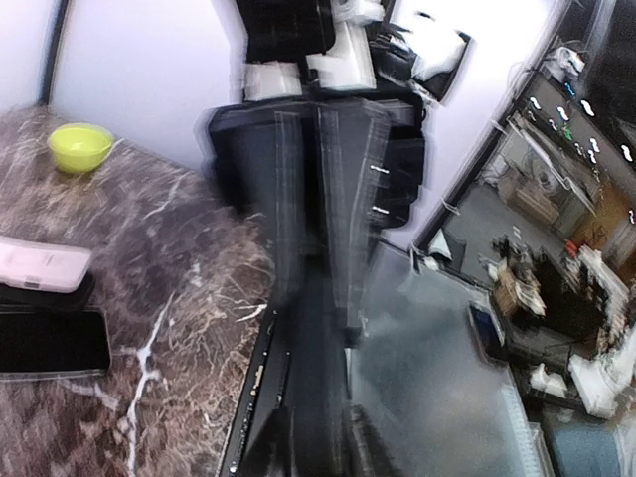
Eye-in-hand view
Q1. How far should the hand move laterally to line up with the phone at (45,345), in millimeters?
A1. The lateral offset of the phone at (45,345) from the gripper fingertips is 258 mm to the left.

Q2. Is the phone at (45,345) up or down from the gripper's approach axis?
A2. In the end effector's frame, the vertical direction toward the phone at (45,345) is down.

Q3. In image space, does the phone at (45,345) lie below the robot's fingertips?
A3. No.

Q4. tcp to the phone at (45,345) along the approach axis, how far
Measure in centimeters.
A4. Along the gripper's pointing direction, the phone at (45,345) lies ahead of the fingertips by 12.3 cm.

